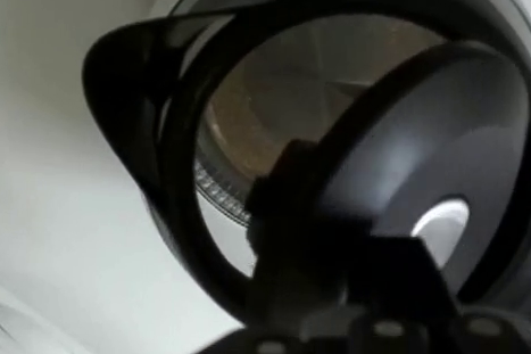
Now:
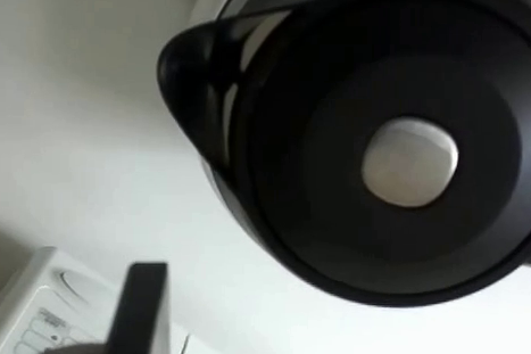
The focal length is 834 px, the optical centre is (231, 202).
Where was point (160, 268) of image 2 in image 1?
moved
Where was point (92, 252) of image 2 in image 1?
[27, 286]
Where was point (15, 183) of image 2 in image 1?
out of view
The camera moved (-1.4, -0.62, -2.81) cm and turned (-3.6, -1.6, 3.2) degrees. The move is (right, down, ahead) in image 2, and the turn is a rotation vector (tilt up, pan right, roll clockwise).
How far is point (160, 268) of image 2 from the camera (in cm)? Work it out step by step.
Same point in image 1: it moved, so can't triangulate
Depth: about 14.9 cm
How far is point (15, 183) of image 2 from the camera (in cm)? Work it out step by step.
Same point in image 1: out of view, so can't triangulate
Depth: about 49.5 cm
